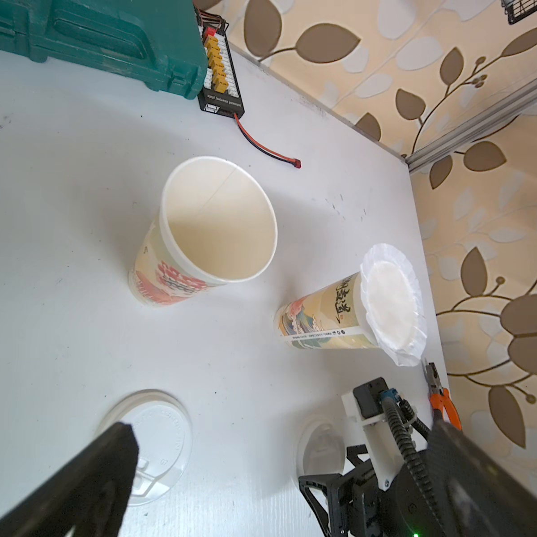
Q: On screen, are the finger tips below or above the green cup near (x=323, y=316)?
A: below
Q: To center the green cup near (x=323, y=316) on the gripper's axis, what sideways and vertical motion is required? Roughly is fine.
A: 45 millimeters right and 105 millimeters down
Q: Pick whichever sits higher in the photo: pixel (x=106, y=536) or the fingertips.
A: the fingertips
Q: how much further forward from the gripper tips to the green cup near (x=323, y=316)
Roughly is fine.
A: about 209 millimeters
